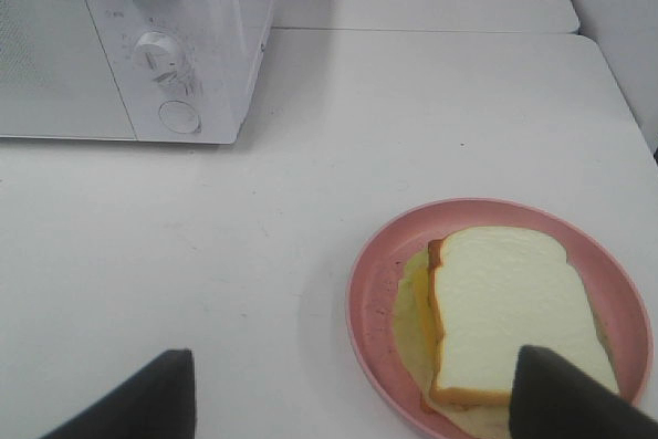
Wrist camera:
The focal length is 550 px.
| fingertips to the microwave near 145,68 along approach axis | 0.366 meters |
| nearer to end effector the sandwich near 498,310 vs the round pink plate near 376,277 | the sandwich |
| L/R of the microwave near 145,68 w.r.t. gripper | left |
